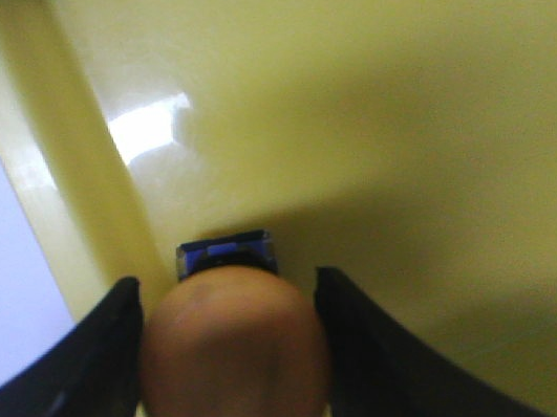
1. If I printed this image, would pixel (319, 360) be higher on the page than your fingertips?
no
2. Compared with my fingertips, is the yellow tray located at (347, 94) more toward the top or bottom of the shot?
top
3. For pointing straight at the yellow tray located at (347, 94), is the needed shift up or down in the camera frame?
up
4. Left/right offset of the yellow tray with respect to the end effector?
right by 4 cm
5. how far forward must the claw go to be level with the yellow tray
7 cm
